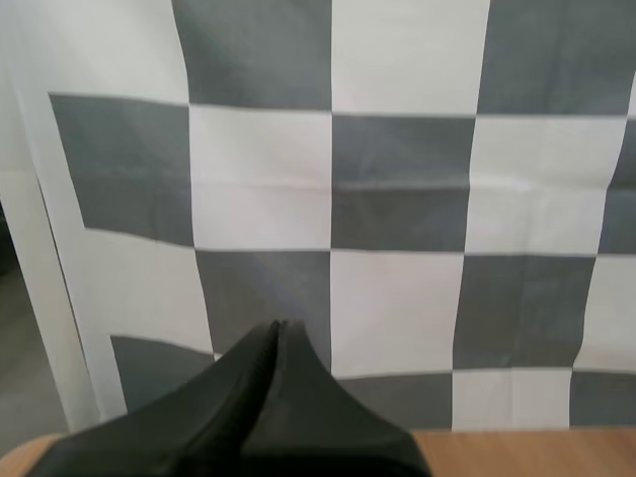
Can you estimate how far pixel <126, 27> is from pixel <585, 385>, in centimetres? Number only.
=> 67.6
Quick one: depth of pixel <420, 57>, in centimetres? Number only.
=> 40.0
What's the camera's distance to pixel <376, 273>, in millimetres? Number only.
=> 465
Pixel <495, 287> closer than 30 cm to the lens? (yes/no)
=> no
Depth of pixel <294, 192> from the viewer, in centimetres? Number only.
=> 43.7
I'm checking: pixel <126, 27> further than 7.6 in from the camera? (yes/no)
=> yes
